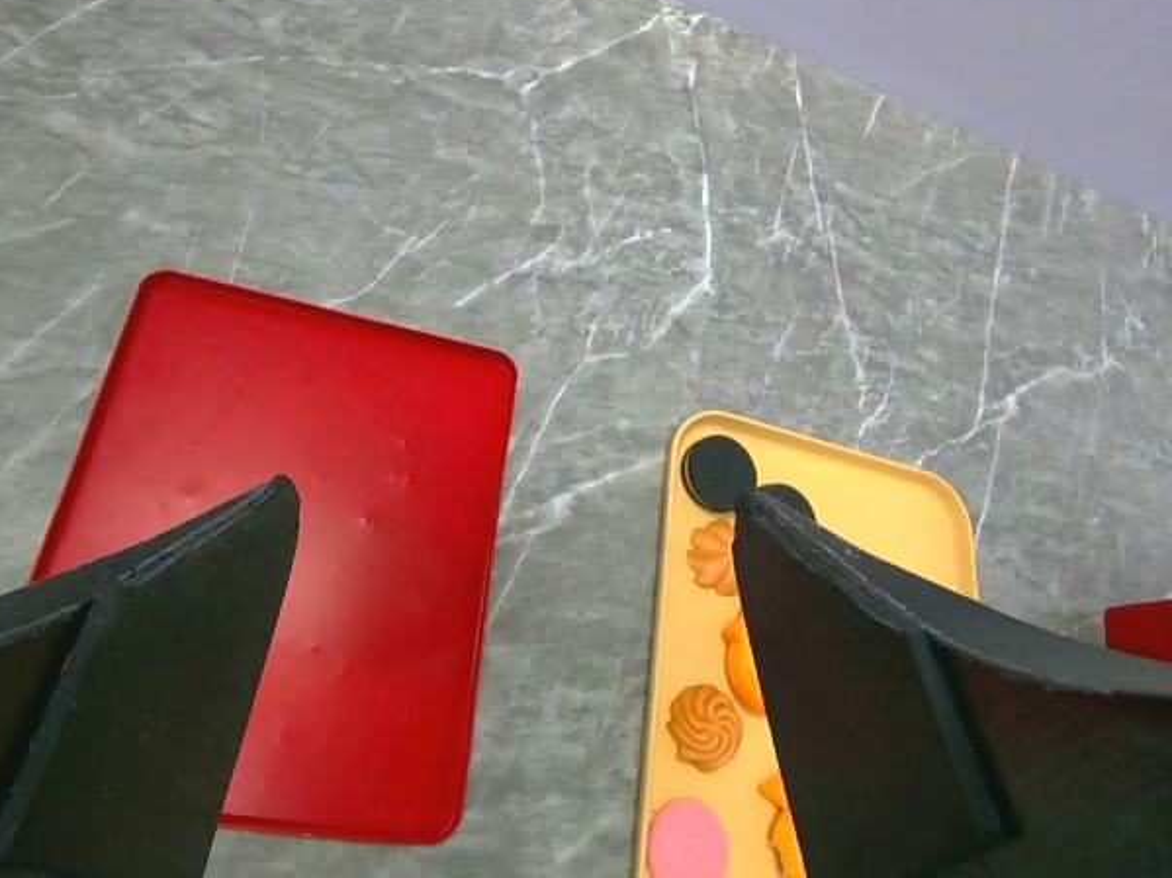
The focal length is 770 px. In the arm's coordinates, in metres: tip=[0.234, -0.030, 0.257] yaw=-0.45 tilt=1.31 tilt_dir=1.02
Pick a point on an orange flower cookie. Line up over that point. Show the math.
Orange flower cookie: pixel (705, 720)
Spot straight below the gripper: (351, 646)
Gap right in the image ≈ 0.179 m
Gap up in the image ≈ -0.029 m
Image right, in the arm's axes = (cos(yaw), sin(yaw)) = (cos(-0.45), sin(-0.45)) = (0.900, -0.435)
Image up, in the arm's axes = (-sin(yaw), cos(yaw)) = (0.435, 0.900)
Move = gap right * image right + gap up * image up = 0.179 * (0.900, -0.435) + (-0.029) * (0.435, 0.900) = (0.148, -0.104) m
New position = tip + move = (0.234, -0.030) + (0.148, -0.104) = (0.382, -0.134) m
Length of the move = sqrt(0.148^2 + (-0.104)^2) = 0.181 m
Lined up before moving (within 0.02 m)? 0.181 >= 0.02, so no
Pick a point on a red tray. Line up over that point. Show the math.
Red tray: pixel (235, 388)
Spot straight below the gripper: (351, 646)
Gap right in the image ≈ -0.072 m
Gap up in the image ≈ 0.122 m
Image right, in the arm's axes = (cos(yaw), sin(yaw)) = (cos(-0.45), sin(-0.45)) = (0.900, -0.435)
Image up, in the arm's axes = (-sin(yaw), cos(yaw)) = (0.435, 0.900)
Move = gap right * image right + gap up * image up = -0.072 * (0.900, -0.435) + 0.122 * (0.435, 0.900) = (-0.012, 0.141) m
New position = tip + move = (0.234, -0.030) + (-0.012, 0.141) = (0.222, 0.111) m
Length of the move = sqrt((-0.012)^2 + 0.141^2) = 0.142 m
Lined up before moving (within 0.02 m)? 0.142 >= 0.02, so no
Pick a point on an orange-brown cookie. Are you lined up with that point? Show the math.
Orange-brown cookie: pixel (734, 673)
Spot straight below the gripper: (351, 646)
Gap right in the image ≈ 0.201 m
Gap up in the image ≈ -0.005 m
Image right, in the arm's axes = (cos(yaw), sin(yaw)) = (cos(-0.45), sin(-0.45)) = (0.900, -0.435)
Image up, in the arm's axes = (-sin(yaw), cos(yaw)) = (0.435, 0.900)
Move = gap right * image right + gap up * image up = 0.201 * (0.900, -0.435) + (-0.005) * (0.435, 0.900) = (0.179, -0.092) m
New position = tip + move = (0.234, -0.030) + (0.179, -0.092) = (0.413, -0.122) m
Length of the move = sqrt(0.179^2 + (-0.092)^2) = 0.201 m
Lined up (within 0.02 m)? 0.201 >= 0.02, so no
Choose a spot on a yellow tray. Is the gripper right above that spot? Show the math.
Yellow tray: pixel (887, 507)
Spot straight below the gripper: (351, 646)
Gap right in the image ≈ 0.328 m
Gap up in the image ≈ 0.103 m
Image right, in the arm's axes = (cos(yaw), sin(yaw)) = (cos(-0.45), sin(-0.45)) = (0.900, -0.435)
Image up, in the arm's axes = (-sin(yaw), cos(yaw)) = (0.435, 0.900)
Move = gap right * image right + gap up * image up = 0.328 * (0.900, -0.435) + 0.103 * (0.435, 0.900) = (0.340, -0.050) m
New position = tip + move = (0.234, -0.030) + (0.340, -0.050) = (0.574, -0.080) m
Length of the move = sqrt(0.340^2 + (-0.050)^2) = 0.344 m
Lined up (within 0.02 m)? 0.344 >= 0.02, so no
